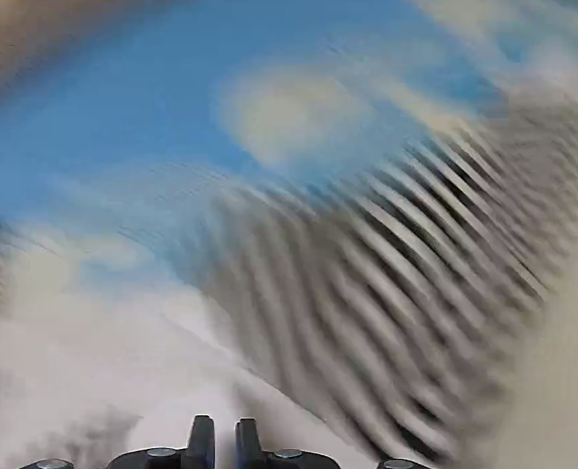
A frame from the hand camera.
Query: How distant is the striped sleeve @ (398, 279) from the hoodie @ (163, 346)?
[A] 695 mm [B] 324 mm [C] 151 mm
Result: [C]
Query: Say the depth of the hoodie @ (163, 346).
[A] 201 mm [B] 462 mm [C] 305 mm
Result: [C]
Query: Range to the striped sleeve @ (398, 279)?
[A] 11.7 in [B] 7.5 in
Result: [A]
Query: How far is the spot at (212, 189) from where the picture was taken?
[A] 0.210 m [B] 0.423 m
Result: [B]
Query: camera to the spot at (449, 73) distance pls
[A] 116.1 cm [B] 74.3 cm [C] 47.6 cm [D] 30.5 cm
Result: [C]
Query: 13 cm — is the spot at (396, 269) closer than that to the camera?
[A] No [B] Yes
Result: [A]
